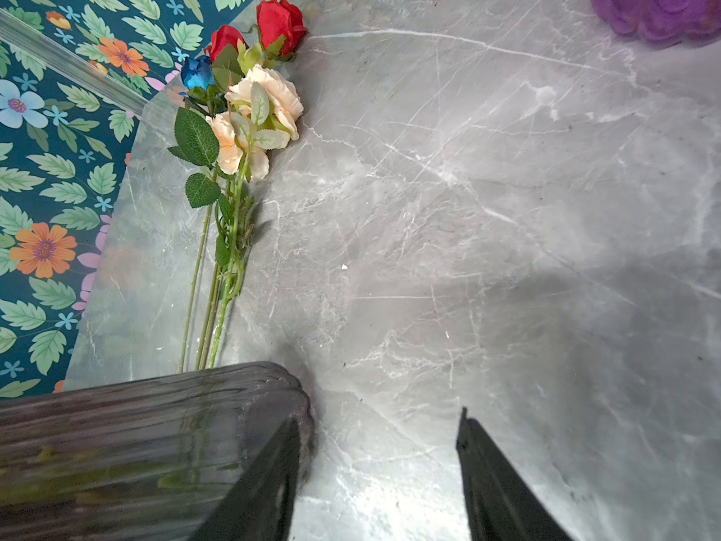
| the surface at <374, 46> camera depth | 29.3 cm |
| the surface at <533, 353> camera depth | 15.6 cm |
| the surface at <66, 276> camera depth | 67.4 cm |
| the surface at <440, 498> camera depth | 16.7 cm |
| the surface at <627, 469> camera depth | 12.6 cm |
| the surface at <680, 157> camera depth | 13.6 cm |
